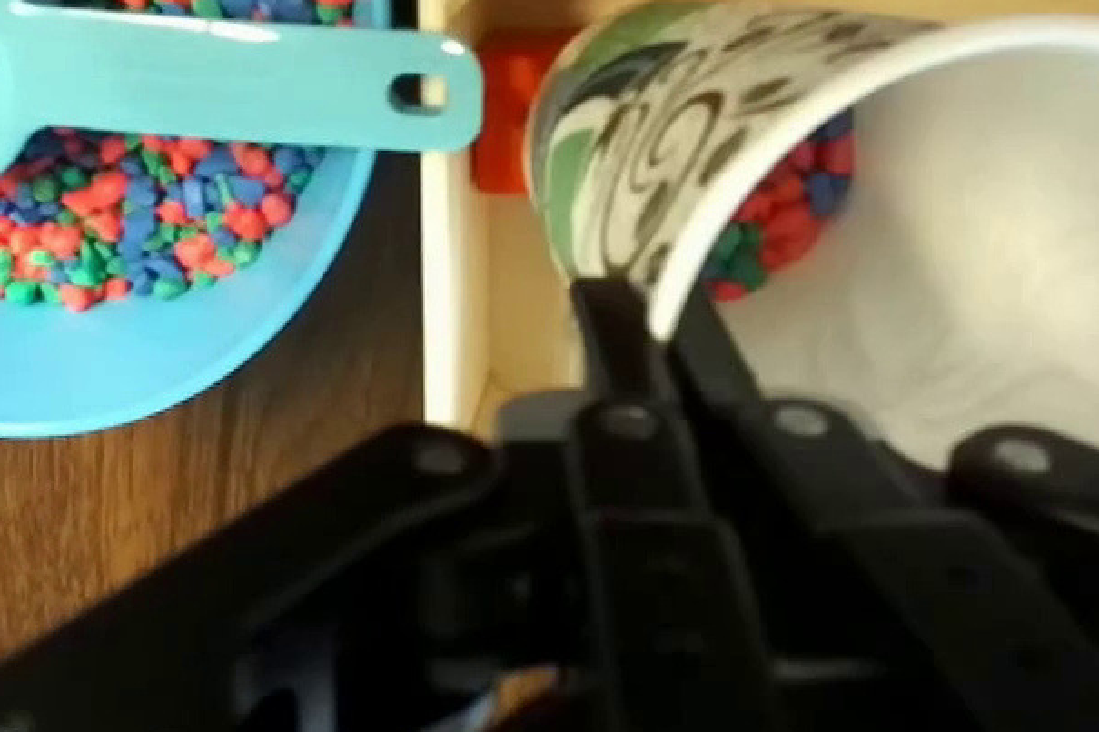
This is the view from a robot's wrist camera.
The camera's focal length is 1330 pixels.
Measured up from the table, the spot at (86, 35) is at 2.9 inches.
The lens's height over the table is 11.6 inches.
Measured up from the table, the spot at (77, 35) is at 2.9 inches.
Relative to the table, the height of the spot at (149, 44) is 2.9 inches.
